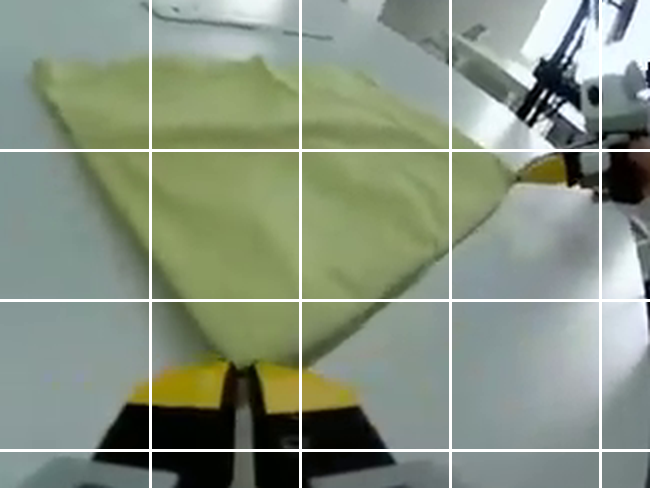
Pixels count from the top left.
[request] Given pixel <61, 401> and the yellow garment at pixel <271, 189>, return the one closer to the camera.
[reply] pixel <61, 401>
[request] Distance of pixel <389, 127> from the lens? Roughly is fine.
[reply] about 0.34 meters
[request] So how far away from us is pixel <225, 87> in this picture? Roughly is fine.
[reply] about 0.28 meters
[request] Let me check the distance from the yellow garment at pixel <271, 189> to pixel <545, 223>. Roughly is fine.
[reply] about 0.33 meters
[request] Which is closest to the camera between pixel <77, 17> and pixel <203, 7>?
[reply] pixel <77, 17>
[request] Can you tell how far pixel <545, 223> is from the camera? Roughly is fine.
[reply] about 0.41 meters
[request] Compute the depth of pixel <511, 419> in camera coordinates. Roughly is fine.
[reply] about 0.19 meters
